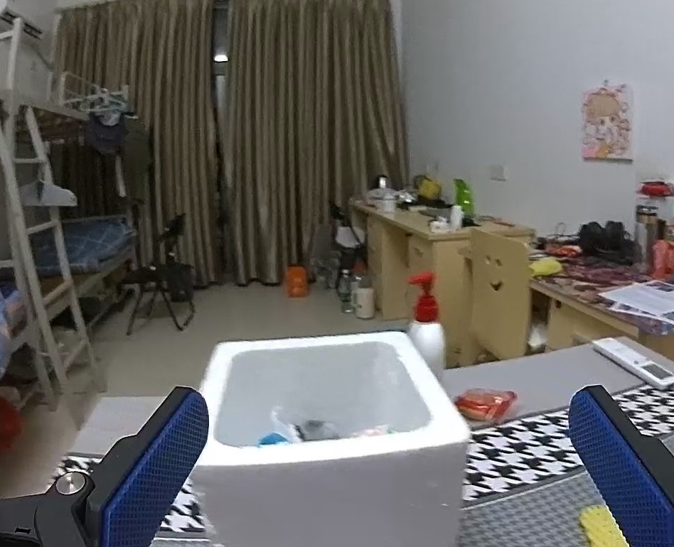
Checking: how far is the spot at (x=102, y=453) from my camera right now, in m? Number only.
0.458
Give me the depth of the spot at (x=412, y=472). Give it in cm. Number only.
23.9
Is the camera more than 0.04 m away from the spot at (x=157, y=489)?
yes
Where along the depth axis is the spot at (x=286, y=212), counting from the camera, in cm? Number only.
391.2
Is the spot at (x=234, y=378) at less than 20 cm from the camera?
no
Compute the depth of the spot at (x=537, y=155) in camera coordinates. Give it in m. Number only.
1.950
